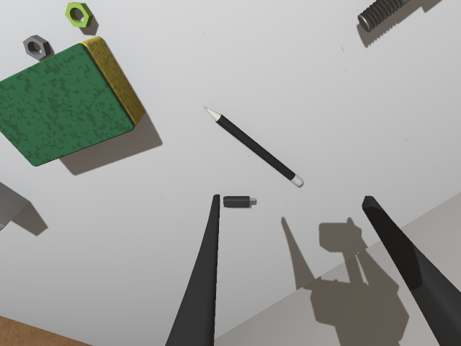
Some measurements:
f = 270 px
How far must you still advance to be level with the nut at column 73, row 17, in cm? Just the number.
15.0
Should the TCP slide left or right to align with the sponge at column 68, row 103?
left
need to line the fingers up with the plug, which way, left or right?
left
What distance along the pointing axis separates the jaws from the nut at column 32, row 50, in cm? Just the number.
15.2
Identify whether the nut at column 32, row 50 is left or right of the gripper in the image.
left
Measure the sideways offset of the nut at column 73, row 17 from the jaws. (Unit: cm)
15.2 to the left
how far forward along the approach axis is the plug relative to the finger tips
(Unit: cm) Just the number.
14.4
